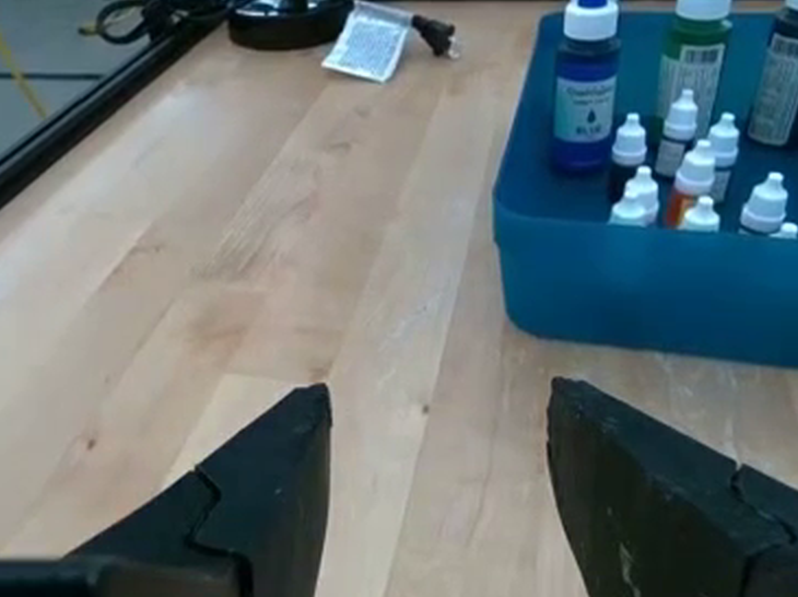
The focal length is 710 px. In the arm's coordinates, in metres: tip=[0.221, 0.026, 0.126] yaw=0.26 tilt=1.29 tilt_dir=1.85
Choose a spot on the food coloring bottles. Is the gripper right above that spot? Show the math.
Food coloring bottles: pixel (691, 62)
Where the gripper would land: below the image
Error right in the image ≈ 0.169 m
Error up in the image ≈ 0.317 m
Image right, in the arm's axes = (cos(yaw), sin(yaw)) = (cos(0.26), sin(0.26)) = (0.966, 0.257)
Image up, in the arm's axes = (-sin(yaw), cos(yaw)) = (-0.257, 0.966)
Move = error right × image right + error up × image up = 0.169 × (0.966, 0.257) + 0.317 × (-0.257, 0.966) = (0.082, 0.350) m
Target = tip + move = (0.221, 0.026) + (0.082, 0.350) = (0.303, 0.376) m
Length of the move = √(0.082² + 0.350²) = 0.359 m
Lined up (within 0.02 m)? 0.359 ≥ 0.02, so no
